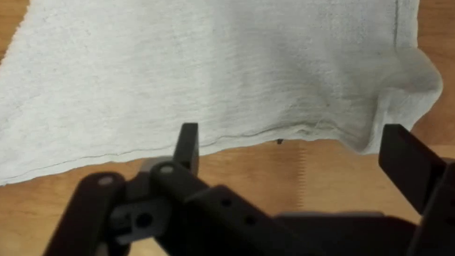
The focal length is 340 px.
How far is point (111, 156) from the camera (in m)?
0.279
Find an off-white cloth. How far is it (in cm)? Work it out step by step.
Position in the image: (227, 23)
Endpoints: (5, 55), (416, 16)
Size in the image = sqrt((416 - 5)**2 + (55 - 16)**2) = 413 px
Actual size ~ 29.4 cm
Depth = focal length * actual size / size in the image = 340 * 29.4 / 413 = 24.2 cm
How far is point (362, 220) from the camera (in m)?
0.094
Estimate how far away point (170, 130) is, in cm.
26.9
